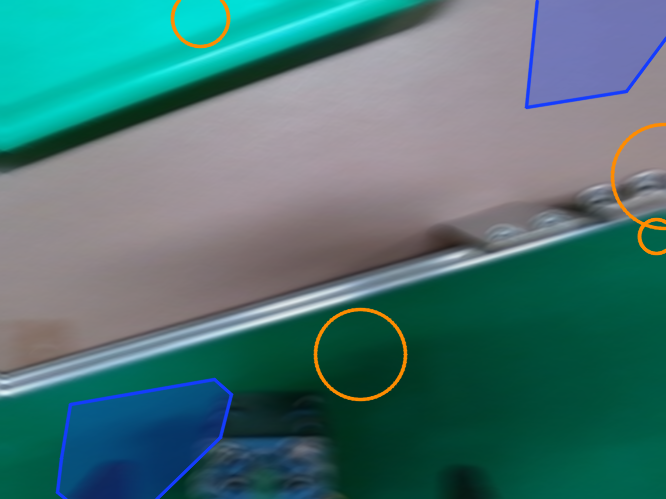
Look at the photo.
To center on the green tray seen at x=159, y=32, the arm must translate left.
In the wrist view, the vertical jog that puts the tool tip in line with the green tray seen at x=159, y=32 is 6.1 inches up.
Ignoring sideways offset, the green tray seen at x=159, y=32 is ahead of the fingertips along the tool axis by 2.8 inches.
